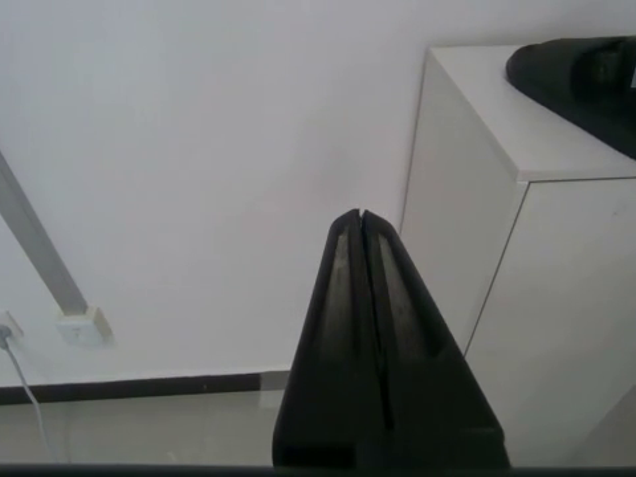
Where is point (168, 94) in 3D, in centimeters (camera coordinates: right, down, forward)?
(-17.2, -16.6, 50.4)

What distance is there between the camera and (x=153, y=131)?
20.96 inches

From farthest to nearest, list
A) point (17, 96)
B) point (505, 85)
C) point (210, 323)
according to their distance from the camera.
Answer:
1. point (210, 323)
2. point (17, 96)
3. point (505, 85)

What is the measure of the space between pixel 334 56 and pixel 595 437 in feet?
2.518

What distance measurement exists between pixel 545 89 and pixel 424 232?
215 mm

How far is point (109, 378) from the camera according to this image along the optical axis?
87.4 cm

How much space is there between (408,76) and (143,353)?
678 millimetres

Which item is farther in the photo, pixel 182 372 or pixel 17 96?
pixel 182 372

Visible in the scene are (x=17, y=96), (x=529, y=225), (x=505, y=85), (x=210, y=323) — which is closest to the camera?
(x=529, y=225)

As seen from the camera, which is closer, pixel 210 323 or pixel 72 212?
pixel 72 212

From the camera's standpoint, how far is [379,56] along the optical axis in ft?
1.608

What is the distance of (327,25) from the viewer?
468 millimetres

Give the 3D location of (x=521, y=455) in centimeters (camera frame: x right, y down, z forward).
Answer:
(30.7, 32.7, 63.9)

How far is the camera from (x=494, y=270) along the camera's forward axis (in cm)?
33.6

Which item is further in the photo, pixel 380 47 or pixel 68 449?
pixel 68 449

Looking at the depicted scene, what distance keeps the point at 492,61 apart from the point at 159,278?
0.560 metres

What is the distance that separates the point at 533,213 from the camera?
299 mm

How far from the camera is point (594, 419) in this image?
0.575 meters

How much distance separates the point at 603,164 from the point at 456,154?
5.43 inches

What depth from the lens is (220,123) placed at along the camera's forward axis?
53.1cm

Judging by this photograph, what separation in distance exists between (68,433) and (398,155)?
0.844 meters

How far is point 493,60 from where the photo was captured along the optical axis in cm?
43.6

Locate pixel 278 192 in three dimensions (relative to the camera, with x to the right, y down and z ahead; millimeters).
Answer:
(-54, -63, 600)
